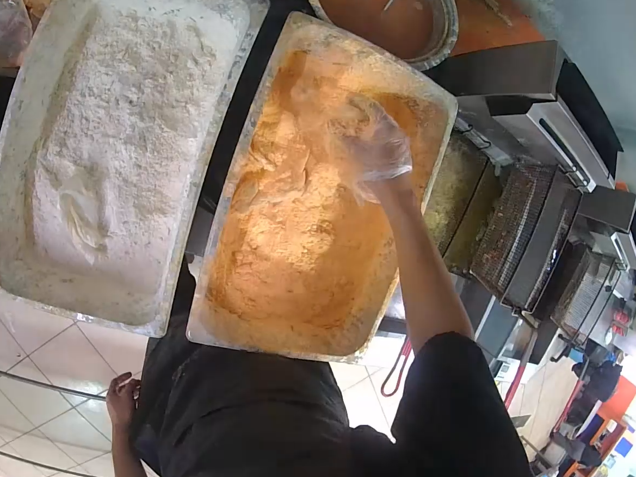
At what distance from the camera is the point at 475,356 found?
34.0 cm

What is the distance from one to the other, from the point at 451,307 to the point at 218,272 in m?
0.383

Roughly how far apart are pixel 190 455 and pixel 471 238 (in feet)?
2.724

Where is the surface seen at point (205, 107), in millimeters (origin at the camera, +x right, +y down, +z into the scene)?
(-178, -220, 500)

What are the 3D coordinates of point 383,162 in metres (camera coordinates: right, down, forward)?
(0.088, -0.103, 0.438)

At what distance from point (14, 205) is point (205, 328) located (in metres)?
0.380

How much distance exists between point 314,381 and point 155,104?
513 millimetres

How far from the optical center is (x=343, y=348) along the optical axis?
594 mm

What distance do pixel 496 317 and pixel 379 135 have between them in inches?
28.88

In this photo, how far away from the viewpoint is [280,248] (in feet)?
1.996

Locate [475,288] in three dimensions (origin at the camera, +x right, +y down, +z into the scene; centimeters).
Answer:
(45.6, 13.1, 88.5)

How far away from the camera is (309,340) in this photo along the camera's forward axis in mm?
585

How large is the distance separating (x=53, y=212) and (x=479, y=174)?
3.047ft

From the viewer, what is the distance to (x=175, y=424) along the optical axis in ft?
1.259

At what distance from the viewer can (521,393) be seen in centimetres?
261.1

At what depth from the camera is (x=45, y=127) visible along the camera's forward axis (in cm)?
37.7

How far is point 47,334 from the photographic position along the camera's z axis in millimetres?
1091

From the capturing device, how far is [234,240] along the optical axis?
577 millimetres
